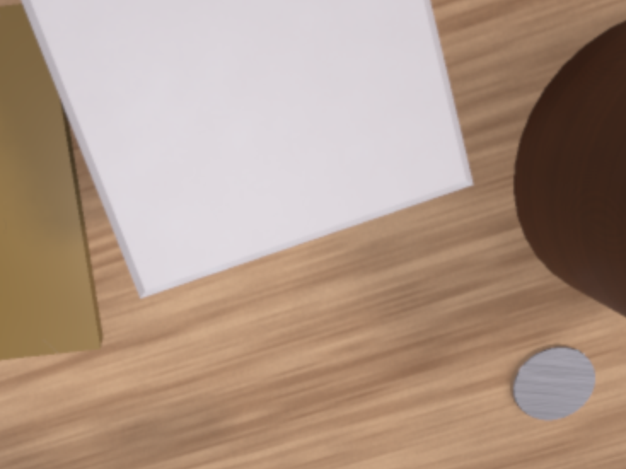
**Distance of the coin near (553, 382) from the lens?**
Maybe 17.2 cm.

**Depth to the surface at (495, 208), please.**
Looks like 15.8 cm.

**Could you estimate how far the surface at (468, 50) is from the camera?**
Roughly 14.7 cm from the viewpoint.

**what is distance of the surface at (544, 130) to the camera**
That's 14.7 cm.

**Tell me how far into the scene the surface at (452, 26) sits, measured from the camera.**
Around 14.5 cm.

